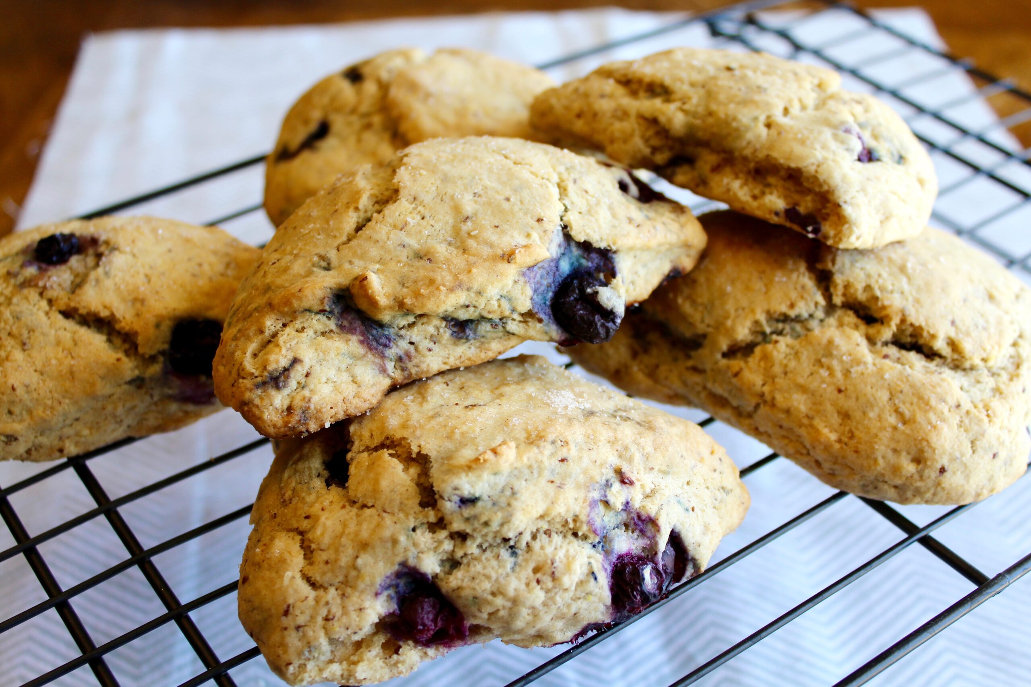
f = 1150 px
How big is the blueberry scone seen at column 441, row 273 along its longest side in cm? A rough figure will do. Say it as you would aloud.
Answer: Nine centimetres
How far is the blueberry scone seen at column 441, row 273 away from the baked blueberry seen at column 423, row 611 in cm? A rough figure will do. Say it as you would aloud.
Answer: Six centimetres
